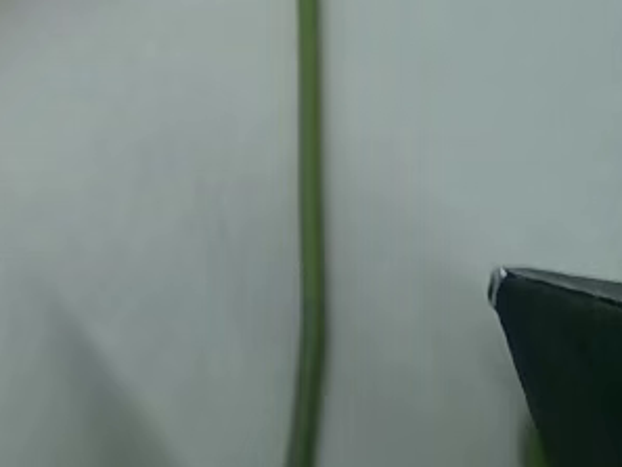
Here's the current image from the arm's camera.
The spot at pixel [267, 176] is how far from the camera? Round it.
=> 15 centimetres
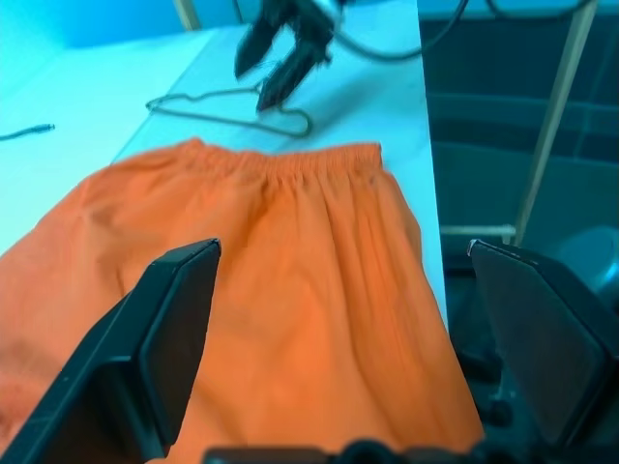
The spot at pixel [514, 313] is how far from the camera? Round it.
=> 8 centimetres
